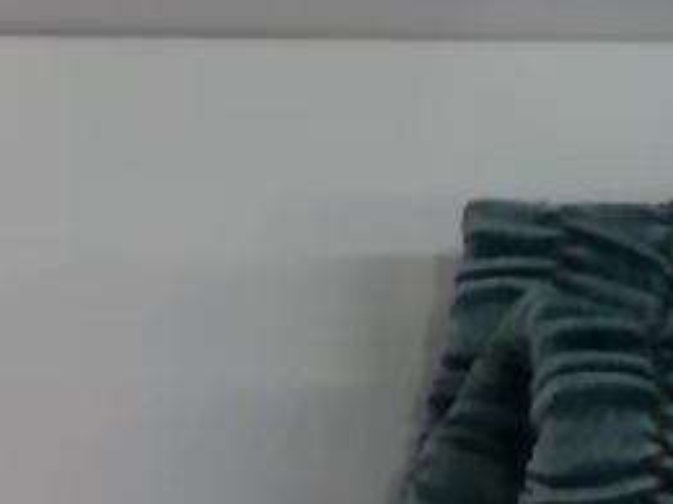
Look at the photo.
How much distance separates the camera from the surface at (516, 443) in cm? No need to be exact. Reply in plain English.
In camera coordinates, the surface at (516, 443) has a depth of 27 centimetres.

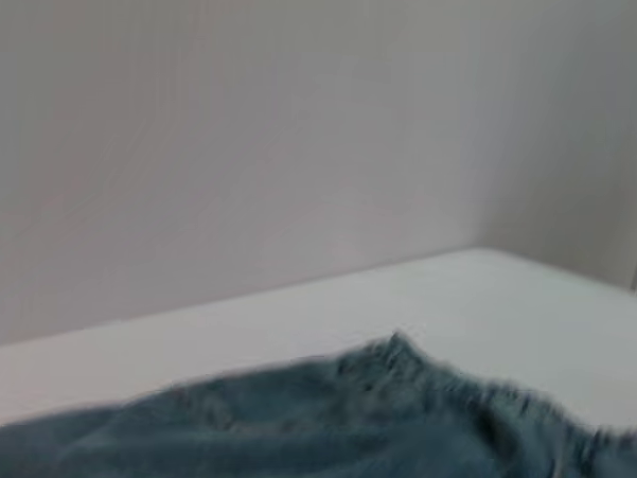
How much distance separates the camera from the surface at (410, 312) in cm? No need to be exact. Reply in plain English.
In camera coordinates, the surface at (410, 312) has a depth of 54 centimetres.

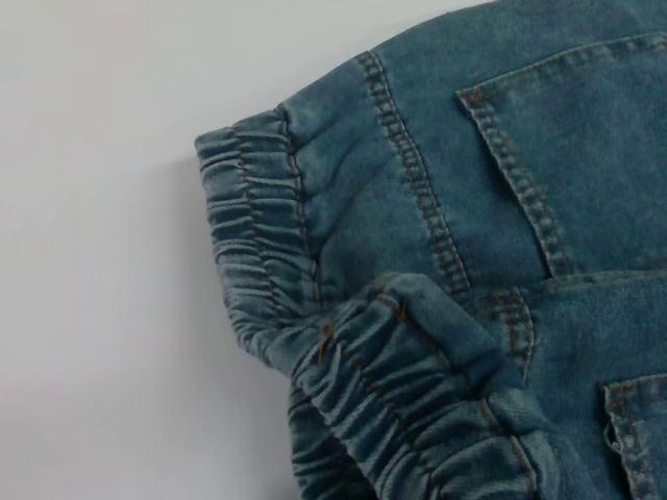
How much distance separates the camera from the surface at (321, 367) in cm? No need to be exact. Reply in plain English.
In camera coordinates, the surface at (321, 367) has a depth of 23 centimetres.

